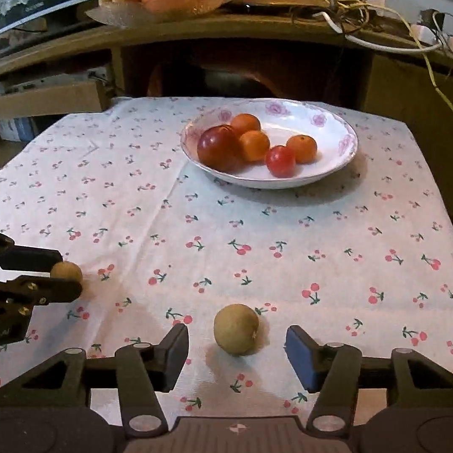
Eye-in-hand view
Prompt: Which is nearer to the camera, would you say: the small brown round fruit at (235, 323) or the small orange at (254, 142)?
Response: The small brown round fruit.

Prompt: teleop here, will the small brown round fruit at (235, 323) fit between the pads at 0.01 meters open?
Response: No.

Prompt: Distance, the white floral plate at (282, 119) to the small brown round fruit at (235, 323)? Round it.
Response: 0.29 meters.

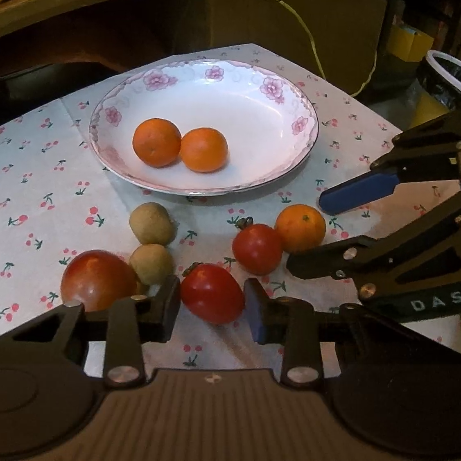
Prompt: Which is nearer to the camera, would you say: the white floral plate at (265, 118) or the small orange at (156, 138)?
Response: The small orange.

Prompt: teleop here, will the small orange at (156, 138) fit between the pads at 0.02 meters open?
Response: No.

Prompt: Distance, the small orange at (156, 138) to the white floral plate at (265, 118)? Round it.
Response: 0.11 meters.

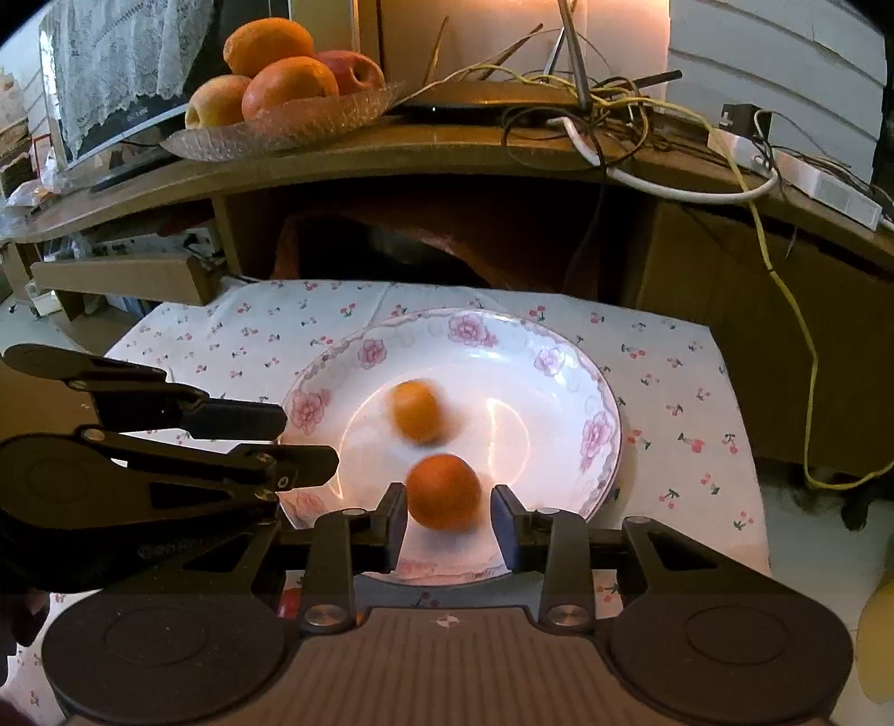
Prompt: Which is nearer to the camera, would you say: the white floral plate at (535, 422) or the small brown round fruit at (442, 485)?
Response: The small brown round fruit.

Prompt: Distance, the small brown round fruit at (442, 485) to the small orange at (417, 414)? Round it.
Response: 0.08 meters.

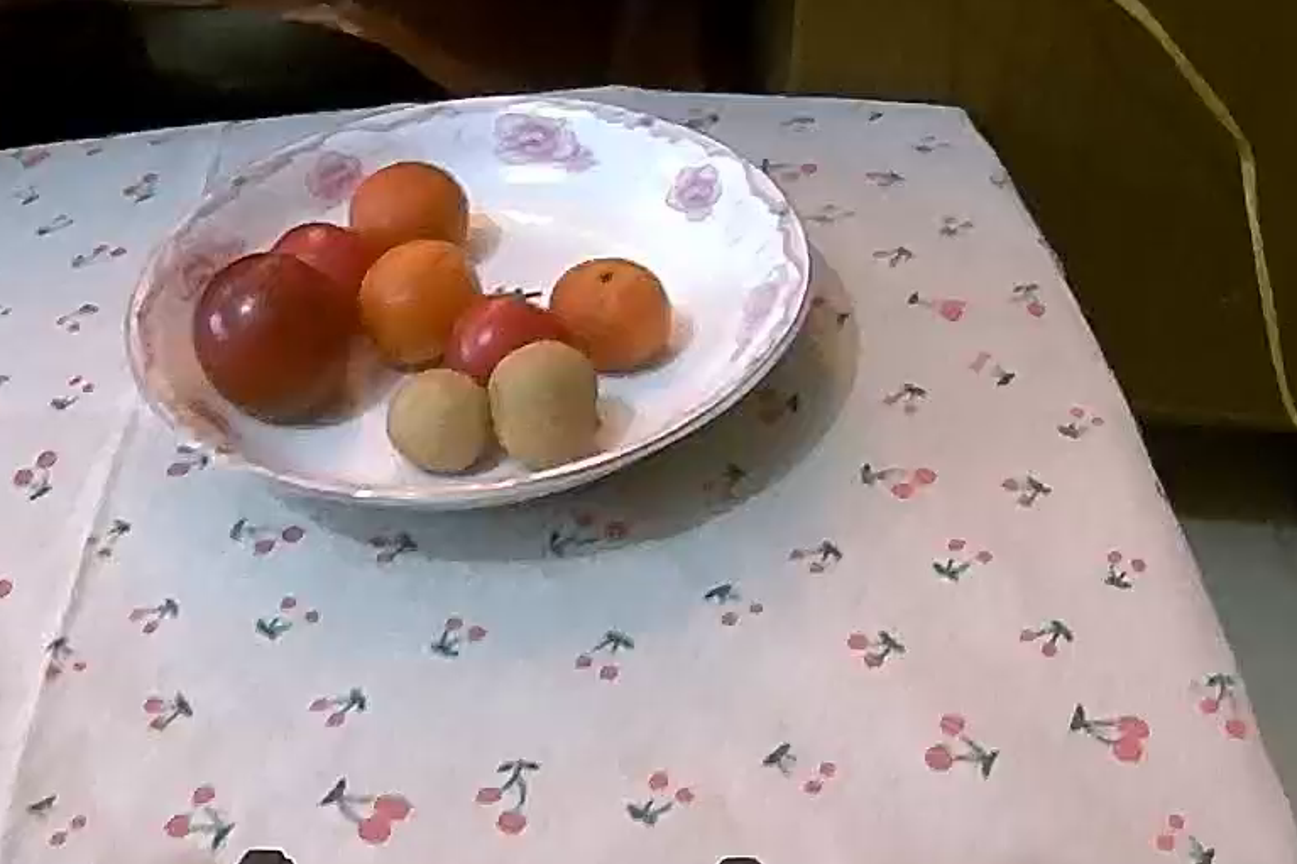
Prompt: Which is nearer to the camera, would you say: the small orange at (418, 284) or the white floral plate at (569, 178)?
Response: The small orange.

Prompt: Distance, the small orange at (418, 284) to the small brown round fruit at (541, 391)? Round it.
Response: 0.06 meters.

